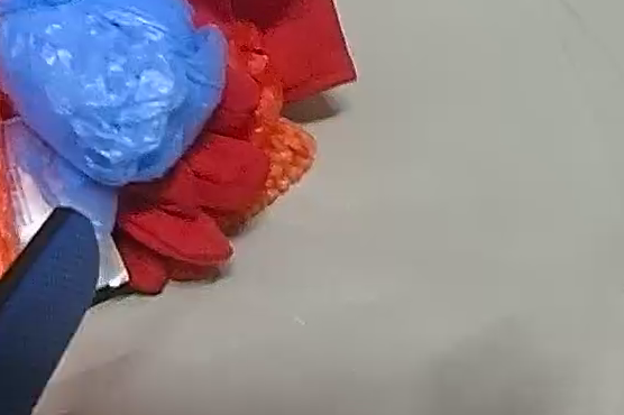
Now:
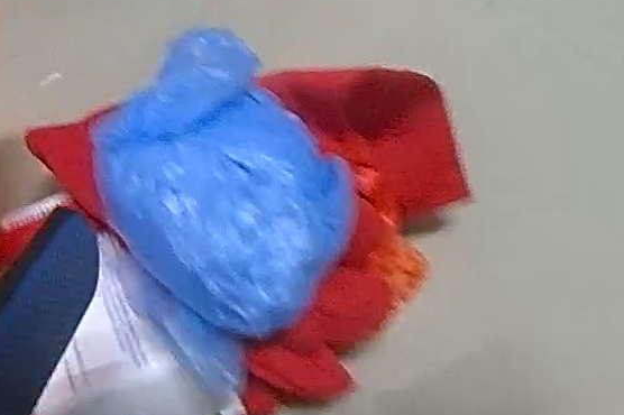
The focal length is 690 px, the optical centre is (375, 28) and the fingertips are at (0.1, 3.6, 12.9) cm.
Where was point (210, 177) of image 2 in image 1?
[86, 34]
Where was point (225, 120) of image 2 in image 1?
out of view
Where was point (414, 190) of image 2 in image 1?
[300, 72]
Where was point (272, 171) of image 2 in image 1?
[144, 29]
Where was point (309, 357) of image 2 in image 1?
[187, 221]
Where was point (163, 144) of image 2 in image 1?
[47, 8]
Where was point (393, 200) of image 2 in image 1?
[278, 80]
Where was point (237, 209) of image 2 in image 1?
[108, 62]
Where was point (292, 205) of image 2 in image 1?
[160, 59]
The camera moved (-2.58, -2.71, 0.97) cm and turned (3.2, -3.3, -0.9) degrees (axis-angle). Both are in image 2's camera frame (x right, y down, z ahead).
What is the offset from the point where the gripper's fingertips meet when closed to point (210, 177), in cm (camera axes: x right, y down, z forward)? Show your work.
Match in image 1: (86, 34)
Lens distortion: significant, but it mostly cancels in the depth
Without the rotation = (86, 34) rotated by (-3.2, 3.3, 0.9) degrees = (131, 68)
Disparity in y = 68 - 177 = -109 px
Pixels from centre = 68 - 28 = 40 px
Depth = (focal length * move down - pixels from centre * move ahead) / disparity = (690 * (-2.71) - 40 * 0.97) / (-109) = (-1869.9 - 38.8) / (-109) = -1908.7 / (-109) = 17.5 cm
Right of the camera ≈ -4.3 cm
Down from the camera ≈ 3.9 cm
Offset = (right, down, depth) - fingertips = (-4.3, 3.9, 17.5) - (0.1, 3.6, 12.9) = (-4.4, 0.3, 4.6) cm
Between the fingers? no
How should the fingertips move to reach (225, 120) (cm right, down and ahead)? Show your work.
Match in image 1: out of view, so can't triangulate
Estimated depth ≈ 18.2 cm
Right of the camera ≈ -4.1 cm
Down from the camera ≈ 2.5 cm
Offset = (right, down, depth) - fingertips = (-4.1, 2.5, 18.2) - (0.1, 3.6, 12.9) = (-4.2, -1.1, 5.3) cm
Between the fingers? no
